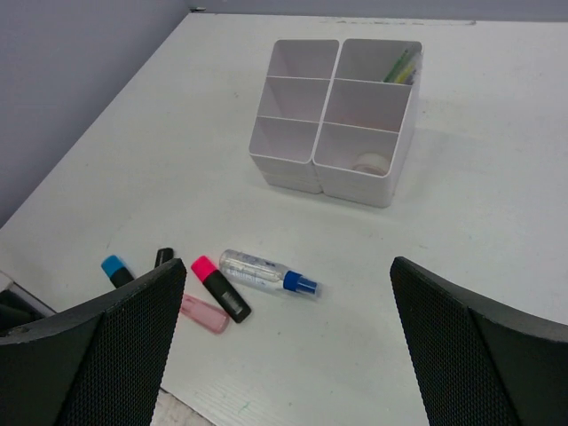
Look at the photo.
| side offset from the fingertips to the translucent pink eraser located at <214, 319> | 91 millimetres left |
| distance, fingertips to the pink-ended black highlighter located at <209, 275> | 318 millimetres |
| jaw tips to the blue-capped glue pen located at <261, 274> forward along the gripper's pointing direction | 133 millimetres |
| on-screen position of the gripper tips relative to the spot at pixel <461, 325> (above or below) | above |
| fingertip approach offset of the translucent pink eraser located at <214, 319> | 94 millimetres |
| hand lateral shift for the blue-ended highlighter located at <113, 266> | 254 millimetres left |
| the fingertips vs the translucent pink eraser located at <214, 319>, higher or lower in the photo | higher |
